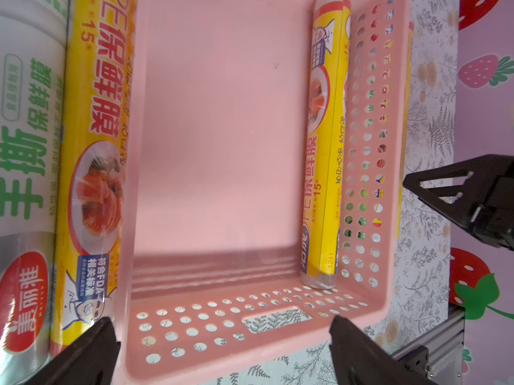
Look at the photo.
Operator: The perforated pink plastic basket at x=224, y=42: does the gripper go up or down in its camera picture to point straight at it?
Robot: up
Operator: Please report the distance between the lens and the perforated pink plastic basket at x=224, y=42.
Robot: 0.22 m
